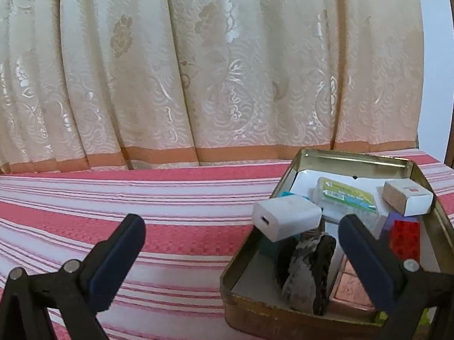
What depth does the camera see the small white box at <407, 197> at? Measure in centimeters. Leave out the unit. 21.1
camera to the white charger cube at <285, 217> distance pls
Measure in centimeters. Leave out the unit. 16.9
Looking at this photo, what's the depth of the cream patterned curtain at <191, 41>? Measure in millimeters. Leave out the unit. 371
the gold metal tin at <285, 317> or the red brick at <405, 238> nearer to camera gold metal tin
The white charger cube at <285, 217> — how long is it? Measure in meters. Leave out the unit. 0.055
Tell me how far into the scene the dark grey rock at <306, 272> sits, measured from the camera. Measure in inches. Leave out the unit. 6.0
